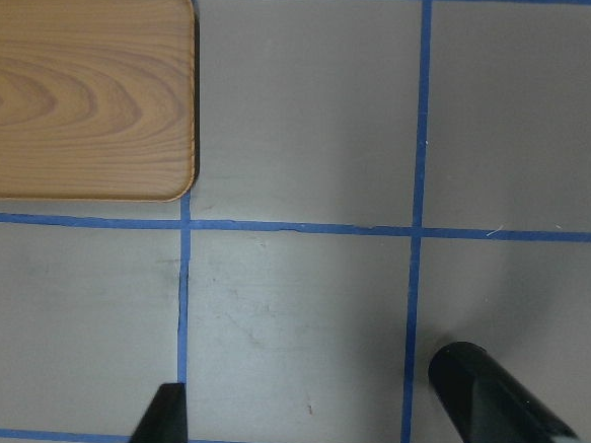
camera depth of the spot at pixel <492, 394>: 5.3 inches
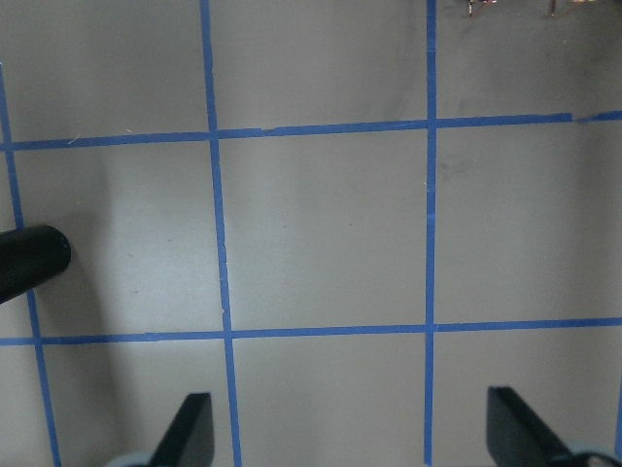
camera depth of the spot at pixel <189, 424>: 4.8 inches
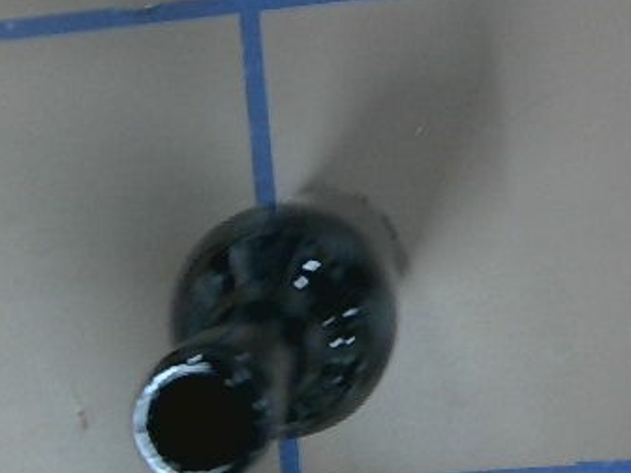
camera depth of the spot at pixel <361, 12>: 15.8 inches
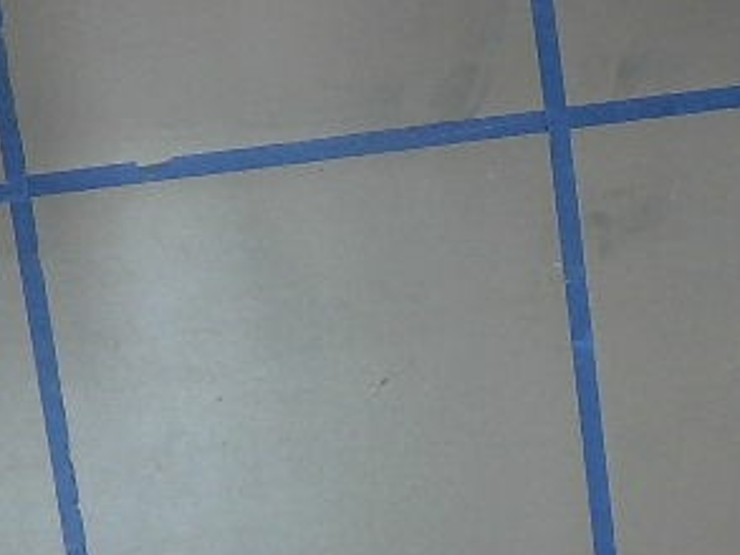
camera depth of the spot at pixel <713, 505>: 21.2 inches
